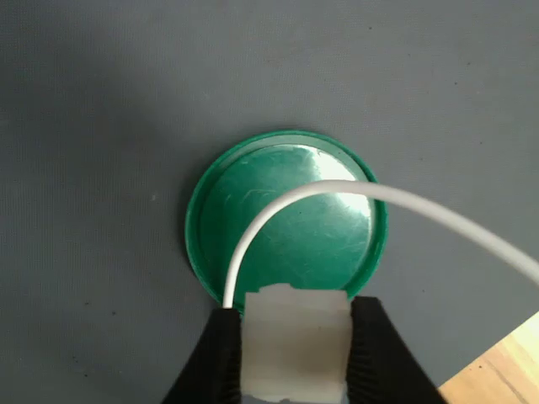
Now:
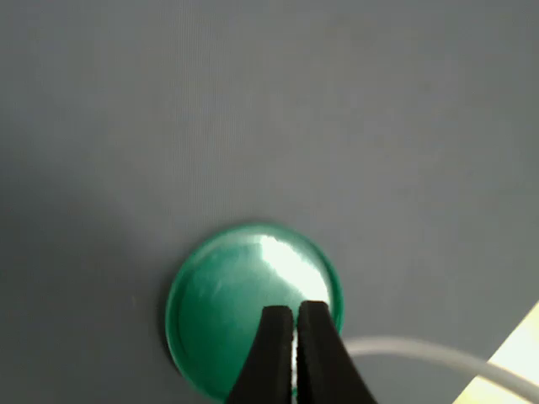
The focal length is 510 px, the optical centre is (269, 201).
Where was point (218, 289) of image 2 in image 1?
[247, 195]
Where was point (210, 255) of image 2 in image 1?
[239, 160]
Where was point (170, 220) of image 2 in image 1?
[199, 114]
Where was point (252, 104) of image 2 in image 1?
out of view
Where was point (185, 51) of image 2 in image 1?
out of view
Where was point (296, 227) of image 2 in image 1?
[342, 139]
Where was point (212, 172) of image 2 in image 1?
[253, 62]
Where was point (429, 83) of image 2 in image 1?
out of view
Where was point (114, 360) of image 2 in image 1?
[129, 256]
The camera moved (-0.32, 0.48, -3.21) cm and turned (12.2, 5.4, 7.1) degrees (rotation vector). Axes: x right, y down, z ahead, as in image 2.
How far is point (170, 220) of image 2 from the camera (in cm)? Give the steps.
Same point in image 1: (199, 114)
Lens distortion: small
Without the rotation = (199, 114) rotated by (-12.2, -5.4, -7.1) degrees = (147, 235)
Disparity in x = 147 − 170 = -23 px
Pixels from centre = 147 − 269 = -122 px
Depth = (focal length × move right − pixels from centre × move ahead) / disparity = (510 × (-0.32) − (-122) × (-3.21)) / (-23) = (-163.2 − 391.62) / (-23) = -554.82 / (-23) = 24.1 cm
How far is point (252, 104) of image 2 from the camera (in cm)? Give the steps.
Same point in image 1: out of view, so can't triangulate
Depth by eye ≈ 24.2 cm
